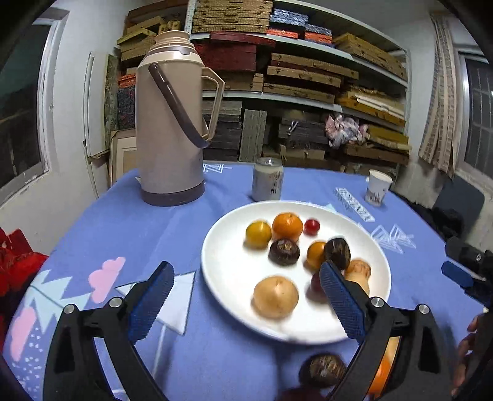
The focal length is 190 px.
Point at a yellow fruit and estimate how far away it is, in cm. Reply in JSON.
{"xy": [258, 233], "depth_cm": 25.6}
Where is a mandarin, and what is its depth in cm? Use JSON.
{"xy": [287, 226], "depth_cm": 26.6}
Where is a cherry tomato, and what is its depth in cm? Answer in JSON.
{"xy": [312, 226], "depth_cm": 29.2}
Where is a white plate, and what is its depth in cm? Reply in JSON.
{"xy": [228, 278], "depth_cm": 21.7}
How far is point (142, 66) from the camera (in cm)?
23.6
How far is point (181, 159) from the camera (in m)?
0.346
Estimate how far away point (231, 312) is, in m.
0.151
